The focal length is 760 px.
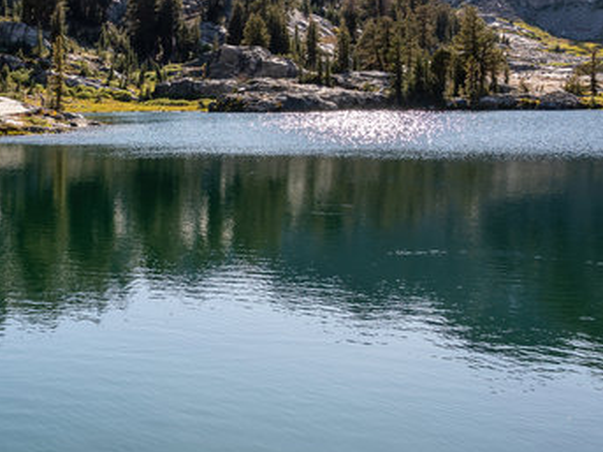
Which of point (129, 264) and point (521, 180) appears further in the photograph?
point (521, 180)

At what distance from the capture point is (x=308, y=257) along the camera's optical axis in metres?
43.3

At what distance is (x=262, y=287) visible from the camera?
121 feet

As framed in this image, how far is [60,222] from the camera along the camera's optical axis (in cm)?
5051

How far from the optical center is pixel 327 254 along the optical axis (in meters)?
44.2

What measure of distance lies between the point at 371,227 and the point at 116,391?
30.7m

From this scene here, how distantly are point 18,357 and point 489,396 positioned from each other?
15.3 m

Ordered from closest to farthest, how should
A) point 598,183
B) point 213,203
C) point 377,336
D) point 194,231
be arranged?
point 377,336 < point 194,231 < point 213,203 < point 598,183

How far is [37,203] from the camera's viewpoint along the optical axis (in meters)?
57.2

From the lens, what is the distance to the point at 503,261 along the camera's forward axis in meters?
44.1

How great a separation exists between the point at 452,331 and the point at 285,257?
13402 millimetres

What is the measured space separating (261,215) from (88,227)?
12740mm

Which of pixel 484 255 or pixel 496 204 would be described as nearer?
pixel 484 255

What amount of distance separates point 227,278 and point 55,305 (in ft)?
30.2

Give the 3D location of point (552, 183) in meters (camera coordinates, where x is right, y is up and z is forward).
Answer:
(21.62, 4.05, 73.69)

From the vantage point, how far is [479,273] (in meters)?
41.1

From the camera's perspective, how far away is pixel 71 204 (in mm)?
57093

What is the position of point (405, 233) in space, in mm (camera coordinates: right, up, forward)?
(6177, -305, 50401)

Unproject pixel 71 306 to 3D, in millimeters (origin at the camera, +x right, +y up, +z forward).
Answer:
(-9934, -3548, 32123)

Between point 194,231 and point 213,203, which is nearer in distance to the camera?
point 194,231

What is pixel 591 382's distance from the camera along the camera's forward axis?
27440 mm

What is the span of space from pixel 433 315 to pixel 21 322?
16.9 metres

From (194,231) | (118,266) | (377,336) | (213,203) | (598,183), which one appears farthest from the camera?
(598,183)
